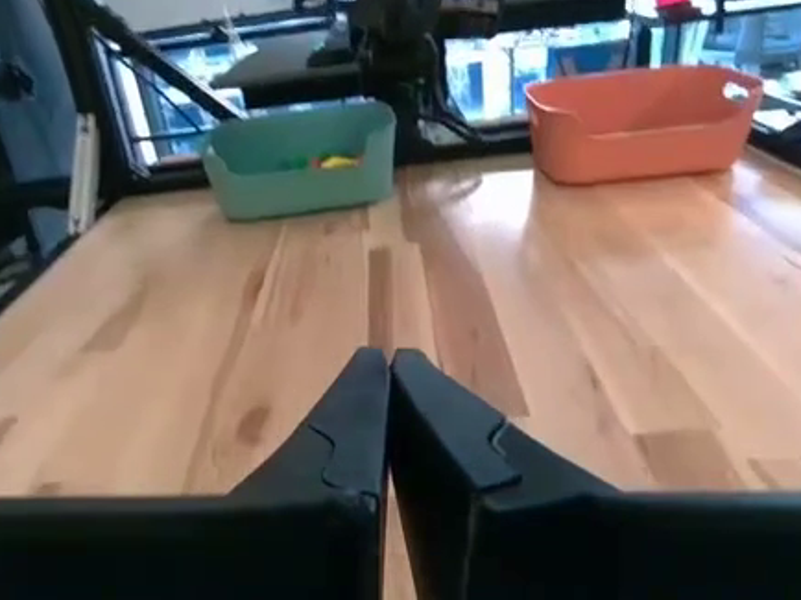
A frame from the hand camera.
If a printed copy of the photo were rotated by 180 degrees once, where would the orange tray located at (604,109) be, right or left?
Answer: left
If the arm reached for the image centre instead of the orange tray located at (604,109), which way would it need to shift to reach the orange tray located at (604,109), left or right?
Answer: right
